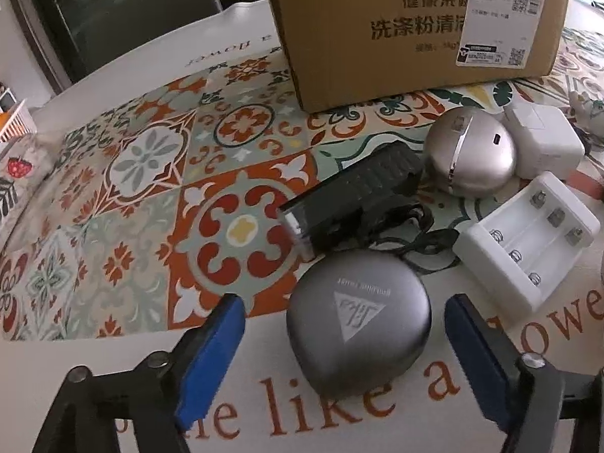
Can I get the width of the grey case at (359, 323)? Close to 53 millimeters.
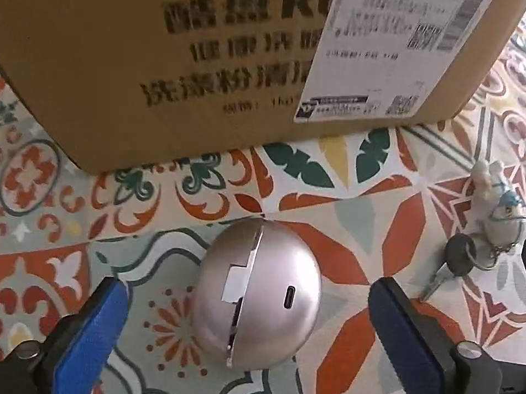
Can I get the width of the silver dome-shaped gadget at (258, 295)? Close to 51 millimeters.
